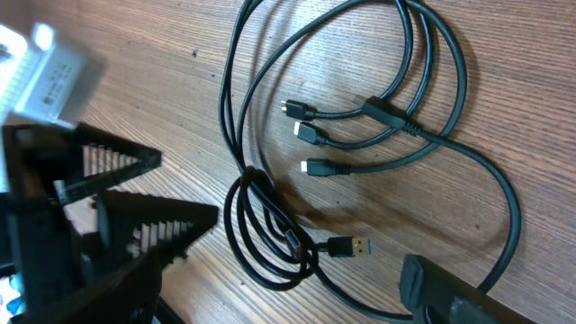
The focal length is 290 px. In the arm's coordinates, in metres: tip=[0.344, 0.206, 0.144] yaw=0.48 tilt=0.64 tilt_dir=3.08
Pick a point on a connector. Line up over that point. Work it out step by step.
Connector: pixel (317, 166)
Going straight down, the gripper lands at: (395, 187)
Offset right in the picture ≈ -0.062 m
Offset up in the picture ≈ 0.012 m
Picture right, in the arm's axes = (cos(yaw), sin(yaw)) = (cos(0.48), sin(0.48)) = (0.887, 0.462)
Picture up, in the arm's axes = (-sin(yaw), cos(yaw)) = (-0.462, 0.887)
Move = offset right · picture right + offset up · picture up = -0.062 · (0.887, 0.462) + 0.012 · (-0.462, 0.887) = (-0.061, -0.018) m
Target = tip + move = (0.344, 0.206) + (-0.061, -0.018) = (0.283, 0.188) m
Distance to move = √((-0.061)² + (-0.018)²) = 0.064 m
Lined up before the move (within 0.02 m)? 0.064 ≥ 0.02, so no
